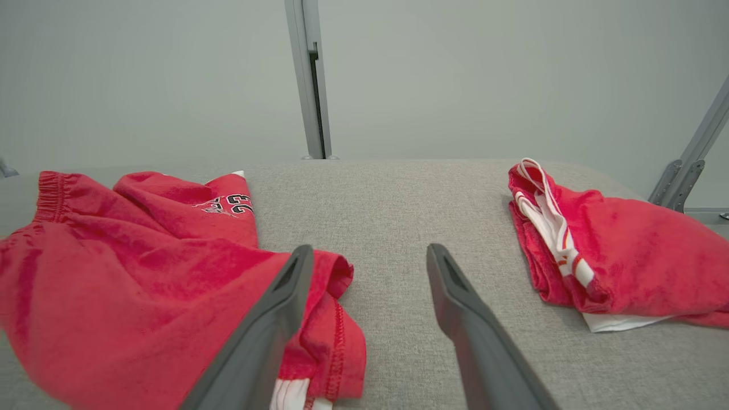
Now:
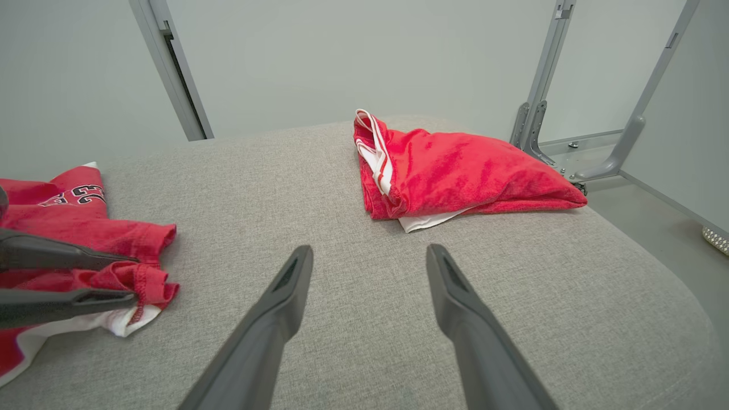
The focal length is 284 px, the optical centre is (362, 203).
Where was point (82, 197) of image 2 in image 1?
[235, 206]
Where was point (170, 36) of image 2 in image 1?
[315, 56]
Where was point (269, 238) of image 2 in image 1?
[420, 299]
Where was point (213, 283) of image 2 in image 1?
hidden
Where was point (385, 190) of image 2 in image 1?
[581, 276]
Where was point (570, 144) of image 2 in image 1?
[722, 215]
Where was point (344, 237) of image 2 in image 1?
[512, 320]
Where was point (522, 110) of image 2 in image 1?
[671, 168]
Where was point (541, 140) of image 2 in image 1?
[687, 205]
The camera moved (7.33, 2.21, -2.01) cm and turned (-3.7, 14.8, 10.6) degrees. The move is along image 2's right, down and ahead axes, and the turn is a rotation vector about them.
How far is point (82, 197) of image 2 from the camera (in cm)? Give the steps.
In image 1: (235, 206)
Lens distortion: too large to triangulate
Depth by eye ≈ 24.4 cm
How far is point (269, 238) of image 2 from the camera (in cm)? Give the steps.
In image 1: (420, 299)
Lens distortion: small
With the camera's turn undone = (420, 299) rotated by (3.7, -14.8, -10.6) degrees = (360, 272)
Disparity in x = 360 - 269 = 91 px
Pixels from centre = 360 - 362 = -2 px
Depth = (focal length · move right - pixels from centre · move ahead) / disparity = (284 · 7.33 - (-2) · (-2.01)) / 91 = (2081.72 - 4.02) / 91 = 2077.7 / 91 = 22.8 cm
